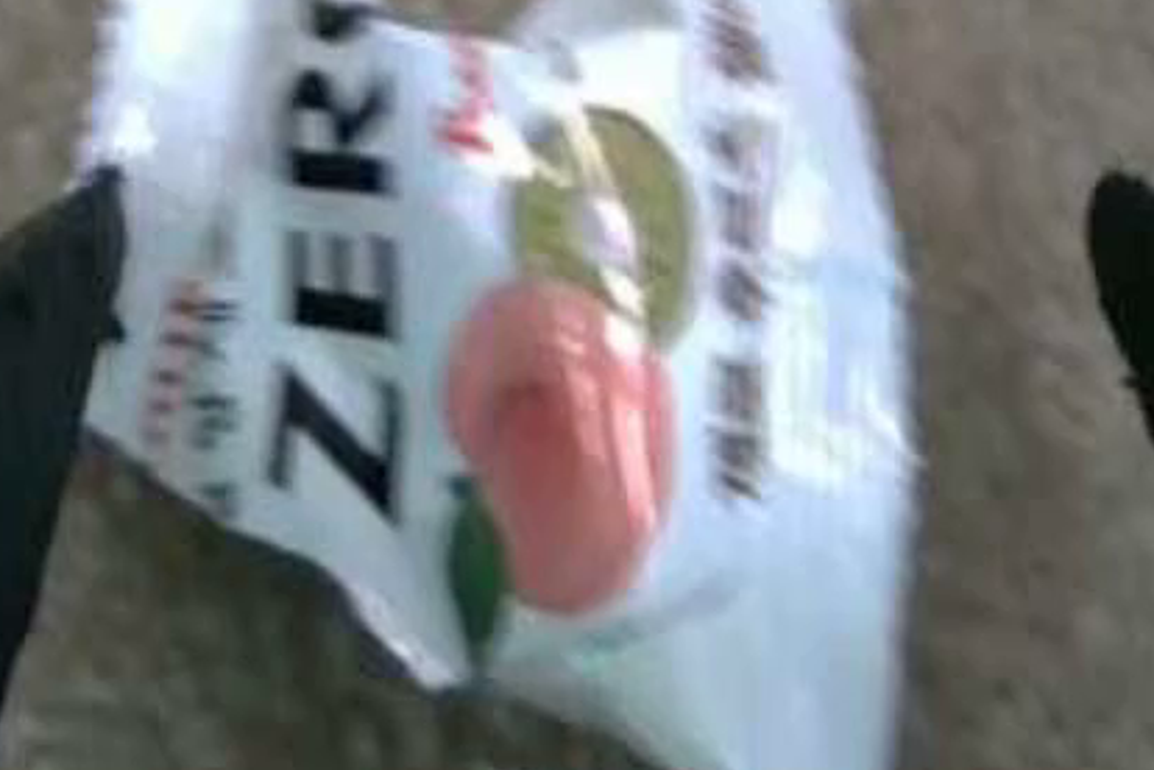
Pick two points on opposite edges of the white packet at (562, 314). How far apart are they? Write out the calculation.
Physical size ≈ 7.3 cm
Edges: (129, 258), (903, 359)
Size in the image = √((903 - 129)² + (359 - 258)²) = 781 px
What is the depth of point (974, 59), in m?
0.14
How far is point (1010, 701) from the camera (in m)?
0.13
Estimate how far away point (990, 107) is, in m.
0.14
